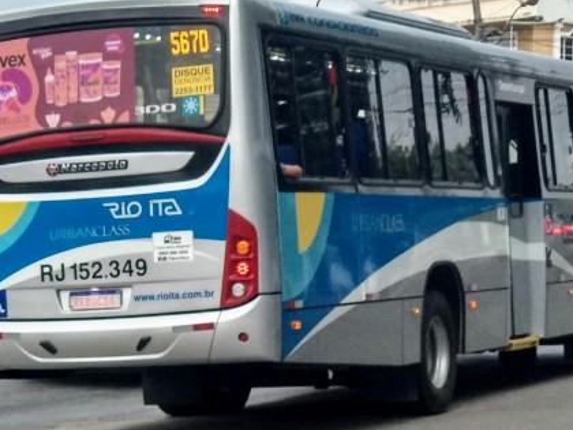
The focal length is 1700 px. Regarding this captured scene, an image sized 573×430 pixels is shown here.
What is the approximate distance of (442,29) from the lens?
15.1 meters

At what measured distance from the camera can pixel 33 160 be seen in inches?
457

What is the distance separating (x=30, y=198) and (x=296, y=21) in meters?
2.23

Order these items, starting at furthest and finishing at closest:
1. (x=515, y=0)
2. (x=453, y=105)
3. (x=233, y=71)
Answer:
1. (x=515, y=0)
2. (x=453, y=105)
3. (x=233, y=71)

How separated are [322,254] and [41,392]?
5.59m

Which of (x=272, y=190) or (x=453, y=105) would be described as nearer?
(x=272, y=190)

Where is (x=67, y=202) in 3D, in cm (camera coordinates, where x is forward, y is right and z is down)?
(1142, -147, -8)

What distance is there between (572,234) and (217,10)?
643cm

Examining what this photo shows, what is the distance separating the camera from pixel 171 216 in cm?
1116

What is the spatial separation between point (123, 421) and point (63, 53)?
12.1ft

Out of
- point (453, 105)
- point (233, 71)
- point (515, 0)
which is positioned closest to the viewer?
point (233, 71)

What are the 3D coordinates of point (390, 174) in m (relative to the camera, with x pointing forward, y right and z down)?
(13.06, 0.80, -0.32)

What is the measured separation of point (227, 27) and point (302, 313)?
1.98 metres

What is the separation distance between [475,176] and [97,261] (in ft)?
14.6

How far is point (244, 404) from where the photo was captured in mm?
14614

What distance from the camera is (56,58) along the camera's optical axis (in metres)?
11.6

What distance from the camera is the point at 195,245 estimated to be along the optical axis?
11097 mm

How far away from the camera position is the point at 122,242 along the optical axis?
36.9ft

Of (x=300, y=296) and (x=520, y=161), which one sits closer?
(x=300, y=296)

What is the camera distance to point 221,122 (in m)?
11.1

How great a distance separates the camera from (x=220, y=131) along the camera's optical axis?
36.5 feet

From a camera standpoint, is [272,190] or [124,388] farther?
[124,388]

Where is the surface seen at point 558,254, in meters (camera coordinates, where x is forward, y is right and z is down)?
(16.15, 2.60, 0.38)
